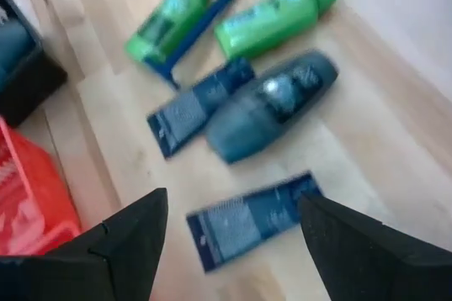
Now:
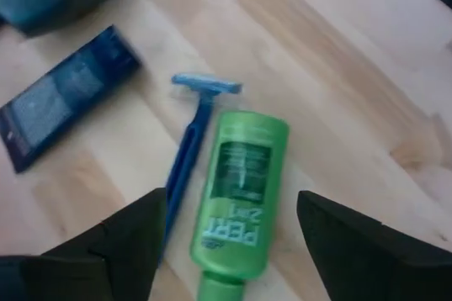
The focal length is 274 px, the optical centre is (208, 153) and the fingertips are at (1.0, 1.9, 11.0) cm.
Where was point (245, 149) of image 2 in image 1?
out of view
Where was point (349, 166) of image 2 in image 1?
out of view
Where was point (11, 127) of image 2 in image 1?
[204, 233]
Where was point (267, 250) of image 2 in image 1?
out of view
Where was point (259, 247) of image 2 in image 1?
out of view
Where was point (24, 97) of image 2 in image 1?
[219, 214]
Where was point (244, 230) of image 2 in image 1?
out of view
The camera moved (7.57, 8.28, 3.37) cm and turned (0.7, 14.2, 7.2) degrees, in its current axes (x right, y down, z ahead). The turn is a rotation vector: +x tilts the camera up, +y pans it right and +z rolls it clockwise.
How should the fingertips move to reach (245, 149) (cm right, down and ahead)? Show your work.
Match in image 1: out of view, so can't triangulate
Depth ≈ 13.4 cm
Right of the camera = (x - centre x) * depth / focal length = (245 - 208) * 13.4 / 274 = 1.8 cm
Down from the camera = (y - centre y) * depth / focal length = (149 - 153) * 13.4 / 274 = -0.2 cm
From the fingertips = (right, down, depth) - fingertips = (1.8, -0.2, 13.4) - (1.0, 1.9, 11.0) = (0.8, -2.1, 2.4) cm
Between the fingers? no
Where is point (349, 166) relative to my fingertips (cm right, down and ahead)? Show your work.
Match in image 1: out of view, so can't triangulate
Depth ≈ 15.5 cm
Right of the camera = (x - centre x) * depth / focal length = (349 - 208) * 15.5 / 274 = 8.0 cm
Down from the camera = (y - centre y) * depth / focal length = (166 - 153) * 15.5 / 274 = 0.7 cm
From the fingertips = (right, down, depth) - fingertips = (8.0, 0.7, 15.5) - (1.0, 1.9, 11.0) = (7.0, -1.2, 4.5) cm
Between the fingers? no
